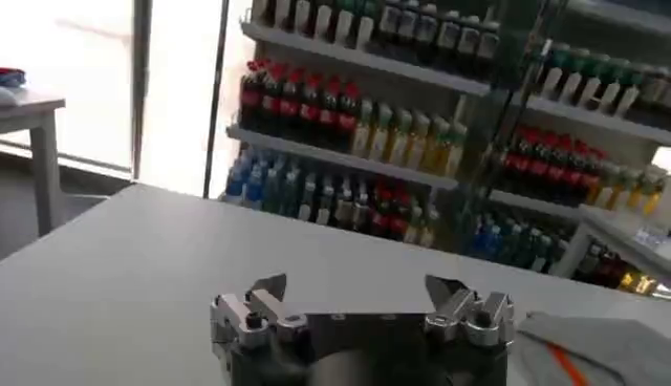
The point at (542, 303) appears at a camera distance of 51.0 cm.
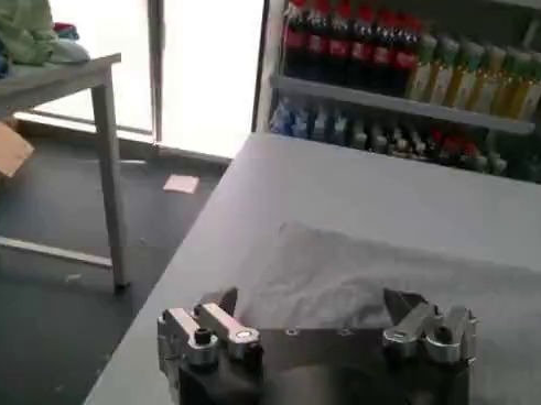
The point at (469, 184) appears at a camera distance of 47.2 cm.
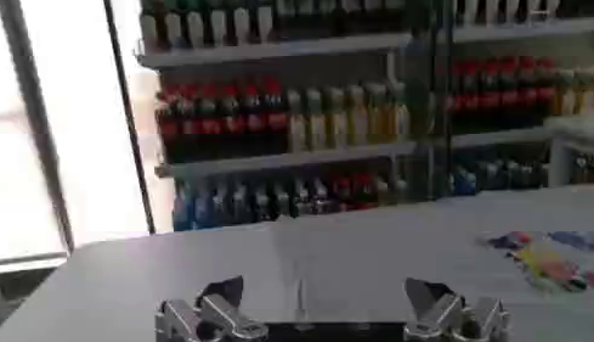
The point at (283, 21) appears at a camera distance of 132.5 cm.
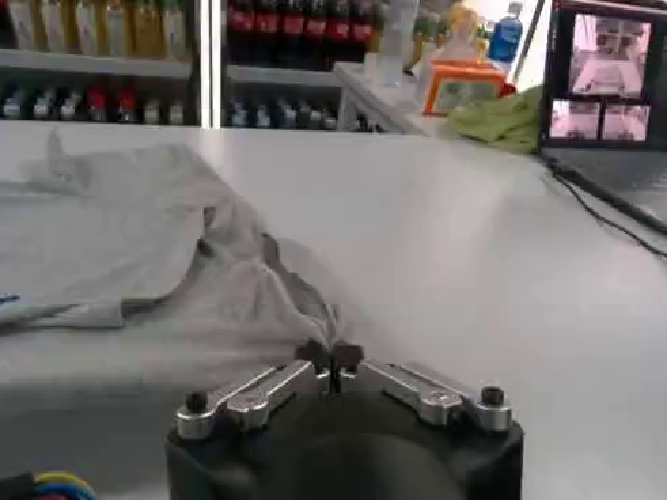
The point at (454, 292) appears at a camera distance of 38.0 cm.
